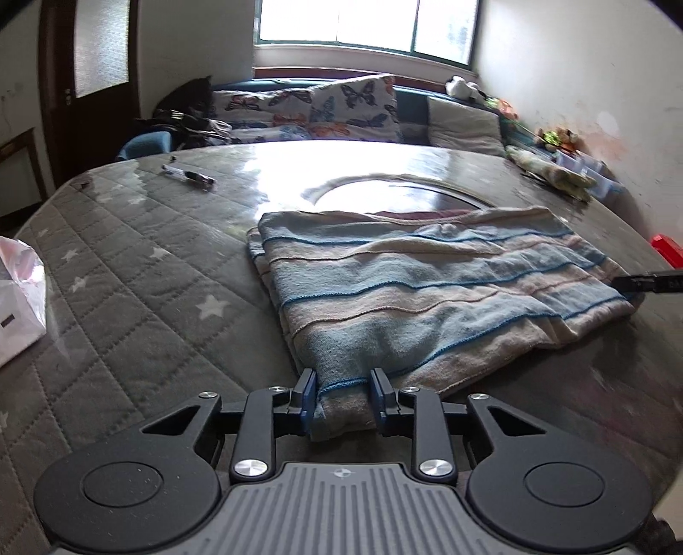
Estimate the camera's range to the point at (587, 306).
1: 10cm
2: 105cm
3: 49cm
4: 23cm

4: 23cm

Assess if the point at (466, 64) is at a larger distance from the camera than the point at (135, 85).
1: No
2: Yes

2: Yes

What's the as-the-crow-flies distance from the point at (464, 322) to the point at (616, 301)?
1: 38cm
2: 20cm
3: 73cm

2: 20cm

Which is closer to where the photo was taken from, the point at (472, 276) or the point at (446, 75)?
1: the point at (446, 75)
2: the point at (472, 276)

2: the point at (472, 276)

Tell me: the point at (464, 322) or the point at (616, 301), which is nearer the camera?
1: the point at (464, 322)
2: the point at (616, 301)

1: the point at (464, 322)

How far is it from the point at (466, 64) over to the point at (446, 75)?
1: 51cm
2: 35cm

2: 35cm

